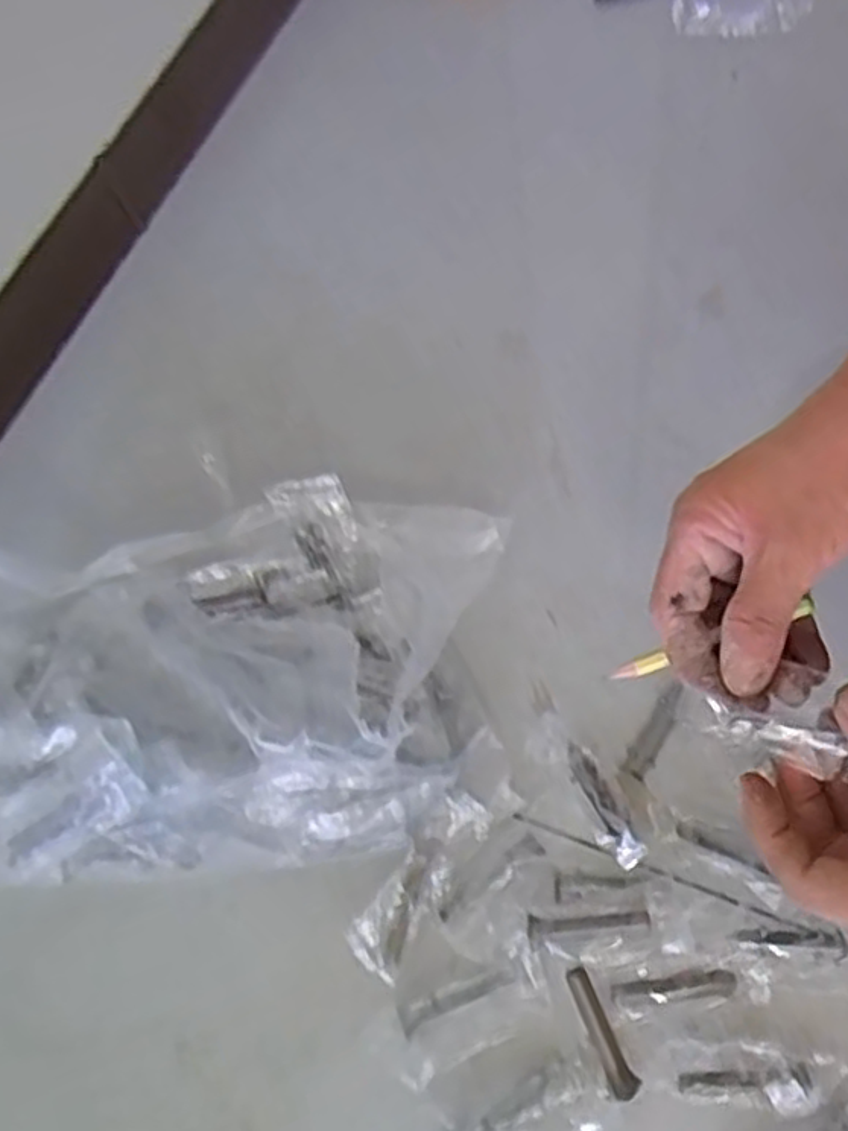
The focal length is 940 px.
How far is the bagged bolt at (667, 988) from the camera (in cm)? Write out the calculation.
Edges: (611, 996), (737, 980)
Actual span ≈ 6.1 cm
Span in pixels = √((737 - 611)² + (996 - 980)²) = 127 px
Depth = focal length · actual span / span in pixels = 940 · 6.1 / 127 = 45.1 cm
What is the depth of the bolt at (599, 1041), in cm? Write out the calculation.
Edges: (568, 971), (631, 1100)
Actual span ≈ 6.8 cm
Span in pixels = √((631 - 568)² + (1100 - 971)²) = 144 px
Depth = focal length · actual span / span in pixels = 940 · 6.8 / 144 = 44.4 cm
